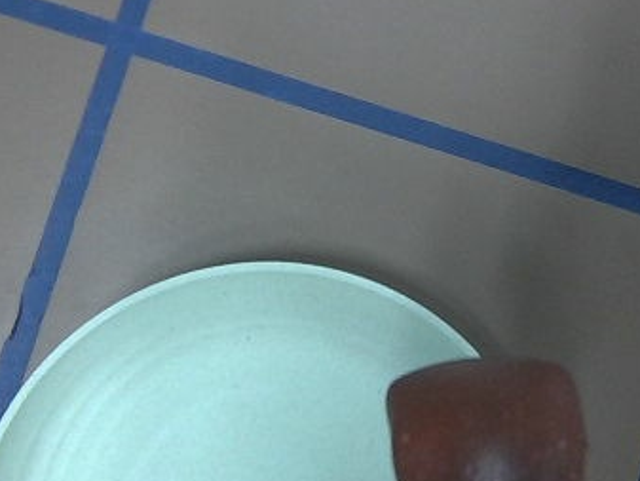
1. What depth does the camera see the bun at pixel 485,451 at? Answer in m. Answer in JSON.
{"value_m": 0.150}
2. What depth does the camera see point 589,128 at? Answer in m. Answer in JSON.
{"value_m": 0.334}
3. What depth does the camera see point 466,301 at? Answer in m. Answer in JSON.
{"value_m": 0.332}
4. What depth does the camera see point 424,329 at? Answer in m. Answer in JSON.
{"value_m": 0.311}
